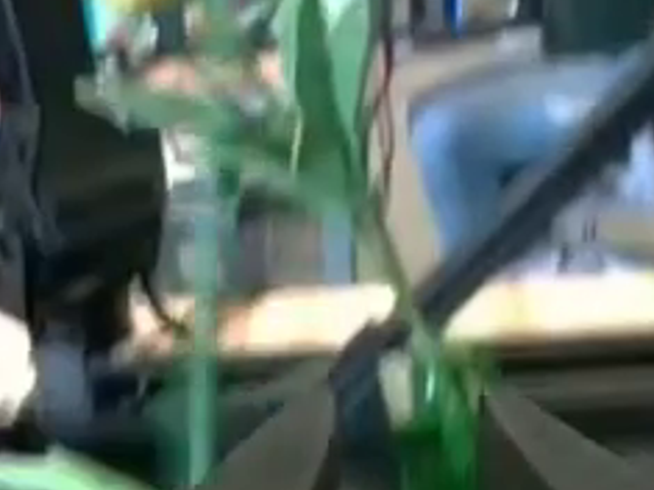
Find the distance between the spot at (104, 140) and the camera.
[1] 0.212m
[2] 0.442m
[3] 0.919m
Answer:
2
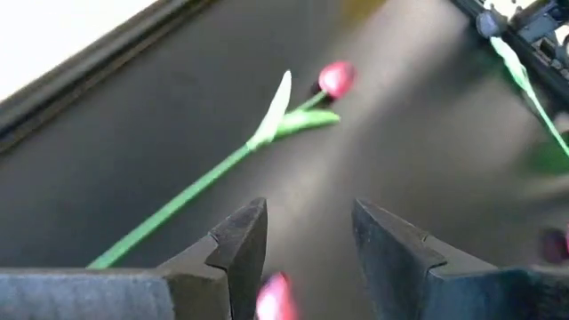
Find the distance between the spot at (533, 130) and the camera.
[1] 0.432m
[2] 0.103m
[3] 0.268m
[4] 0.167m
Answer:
1
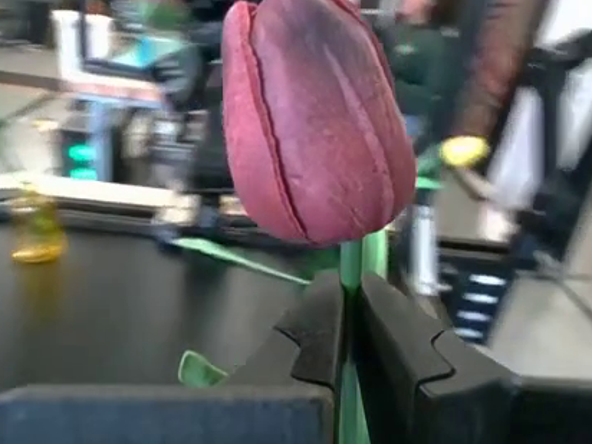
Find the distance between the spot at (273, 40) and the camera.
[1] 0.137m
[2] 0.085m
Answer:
2
